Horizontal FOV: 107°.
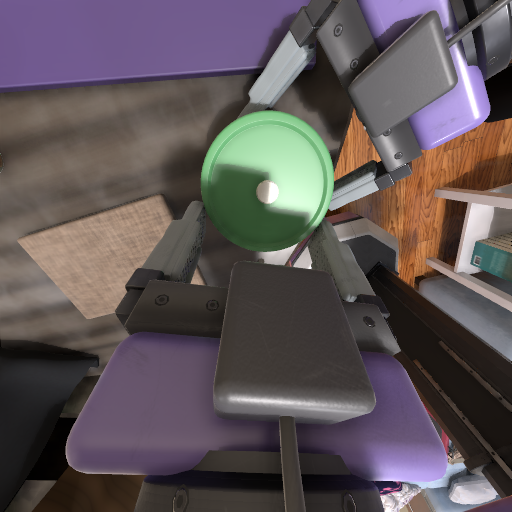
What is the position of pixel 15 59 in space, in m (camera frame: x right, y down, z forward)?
(-0.209, -0.171, 0.164)

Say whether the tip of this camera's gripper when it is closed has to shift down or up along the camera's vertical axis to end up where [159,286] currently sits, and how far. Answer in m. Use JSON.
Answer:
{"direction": "down", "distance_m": 0.037}

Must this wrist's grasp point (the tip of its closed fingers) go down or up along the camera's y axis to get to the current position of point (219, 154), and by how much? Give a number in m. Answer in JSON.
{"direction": "up", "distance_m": 0.042}

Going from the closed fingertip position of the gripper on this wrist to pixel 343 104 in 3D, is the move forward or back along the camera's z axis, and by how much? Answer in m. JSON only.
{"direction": "forward", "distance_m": 0.036}

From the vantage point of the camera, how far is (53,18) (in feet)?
0.504

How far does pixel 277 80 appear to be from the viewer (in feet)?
0.440

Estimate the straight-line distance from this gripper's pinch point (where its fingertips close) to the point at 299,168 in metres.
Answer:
0.051

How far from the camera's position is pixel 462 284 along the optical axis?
100.4 centimetres

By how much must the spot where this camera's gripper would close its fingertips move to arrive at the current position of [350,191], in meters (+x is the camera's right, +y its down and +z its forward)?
(0.080, -0.032, 0.010)

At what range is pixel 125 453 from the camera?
0.040 m

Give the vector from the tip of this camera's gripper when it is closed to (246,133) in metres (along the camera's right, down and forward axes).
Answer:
(-0.010, -0.052, -0.037)

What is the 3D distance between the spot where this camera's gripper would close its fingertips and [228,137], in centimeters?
6.6

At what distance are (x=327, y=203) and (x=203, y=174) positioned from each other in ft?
0.295

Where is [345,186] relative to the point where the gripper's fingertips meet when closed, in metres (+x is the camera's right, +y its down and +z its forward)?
(0.076, -0.036, 0.010)

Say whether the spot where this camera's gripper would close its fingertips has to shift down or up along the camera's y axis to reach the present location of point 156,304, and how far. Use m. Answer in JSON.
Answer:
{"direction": "down", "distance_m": 0.042}

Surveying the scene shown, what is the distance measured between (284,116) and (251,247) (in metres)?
0.089

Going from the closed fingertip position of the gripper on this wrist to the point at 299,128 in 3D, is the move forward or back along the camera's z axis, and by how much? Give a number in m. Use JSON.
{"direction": "back", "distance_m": 0.040}

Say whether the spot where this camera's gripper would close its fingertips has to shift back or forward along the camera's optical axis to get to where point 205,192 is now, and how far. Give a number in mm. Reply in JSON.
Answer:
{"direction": "back", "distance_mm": 24}

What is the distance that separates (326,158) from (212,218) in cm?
8.9

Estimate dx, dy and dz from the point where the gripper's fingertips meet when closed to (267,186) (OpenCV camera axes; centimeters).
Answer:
(0.4, -2.3, -2.5)
